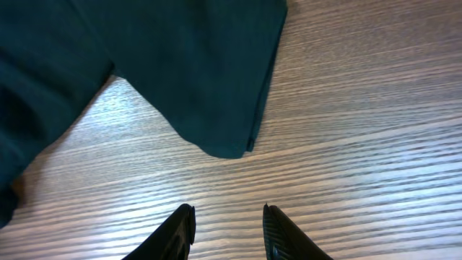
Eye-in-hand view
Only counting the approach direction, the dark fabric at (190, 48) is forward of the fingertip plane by 108 millimetres.
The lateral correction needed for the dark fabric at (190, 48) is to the left.
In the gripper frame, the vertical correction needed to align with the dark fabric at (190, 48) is 54 millimetres up.
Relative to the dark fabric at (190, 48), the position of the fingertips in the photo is lower.
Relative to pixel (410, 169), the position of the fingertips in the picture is lower.
